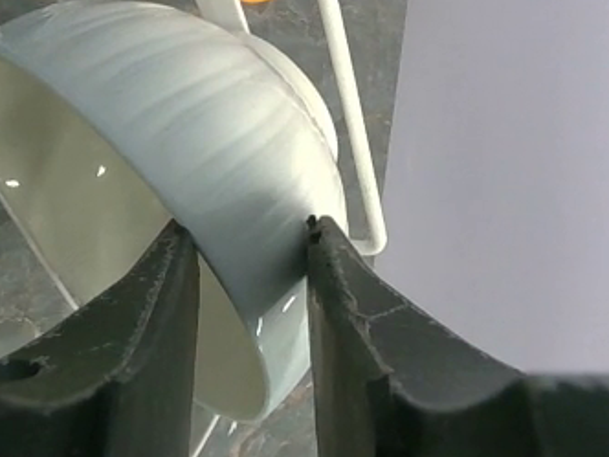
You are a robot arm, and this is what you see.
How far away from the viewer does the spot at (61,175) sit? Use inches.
8.9 inches.
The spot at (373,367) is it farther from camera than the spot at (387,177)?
Nope.
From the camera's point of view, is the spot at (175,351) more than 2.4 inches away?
Yep.
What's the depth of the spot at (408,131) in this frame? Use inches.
24.7 inches.
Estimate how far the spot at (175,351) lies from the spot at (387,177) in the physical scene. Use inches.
21.5 inches.
